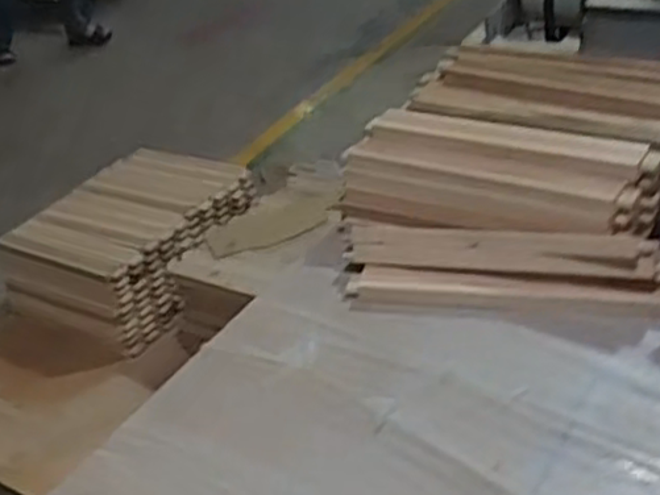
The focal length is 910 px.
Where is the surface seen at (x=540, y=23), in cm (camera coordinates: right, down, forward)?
(48.0, -51.2, 205.3)

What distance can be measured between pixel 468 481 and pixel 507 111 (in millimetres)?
580

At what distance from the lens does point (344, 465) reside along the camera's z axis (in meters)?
0.965

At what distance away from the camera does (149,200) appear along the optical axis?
2448mm

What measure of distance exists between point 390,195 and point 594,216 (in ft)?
0.948

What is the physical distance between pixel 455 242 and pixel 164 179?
1439 millimetres

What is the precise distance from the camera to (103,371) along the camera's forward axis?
89.15 inches

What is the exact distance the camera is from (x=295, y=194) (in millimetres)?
2308

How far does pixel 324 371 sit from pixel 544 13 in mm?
1299

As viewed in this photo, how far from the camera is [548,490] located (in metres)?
0.894

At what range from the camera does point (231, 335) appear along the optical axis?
1154mm

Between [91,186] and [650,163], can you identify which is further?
[91,186]

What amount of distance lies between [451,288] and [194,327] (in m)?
1.137

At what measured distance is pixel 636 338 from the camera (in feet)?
3.473

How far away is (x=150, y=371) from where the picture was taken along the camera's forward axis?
7.385 ft

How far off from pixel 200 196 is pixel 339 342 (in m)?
1.399

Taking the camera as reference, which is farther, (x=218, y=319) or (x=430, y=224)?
(x=218, y=319)

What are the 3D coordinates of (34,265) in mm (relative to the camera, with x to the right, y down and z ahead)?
(-748, 45, 2317)

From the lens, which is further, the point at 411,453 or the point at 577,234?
the point at 577,234

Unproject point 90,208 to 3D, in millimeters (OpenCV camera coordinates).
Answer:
(-632, -102, 2403)

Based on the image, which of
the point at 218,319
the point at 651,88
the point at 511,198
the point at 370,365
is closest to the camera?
the point at 370,365

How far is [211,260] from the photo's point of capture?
2179mm

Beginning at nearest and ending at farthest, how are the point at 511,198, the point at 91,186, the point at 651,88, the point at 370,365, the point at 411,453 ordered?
1. the point at 411,453
2. the point at 370,365
3. the point at 511,198
4. the point at 651,88
5. the point at 91,186
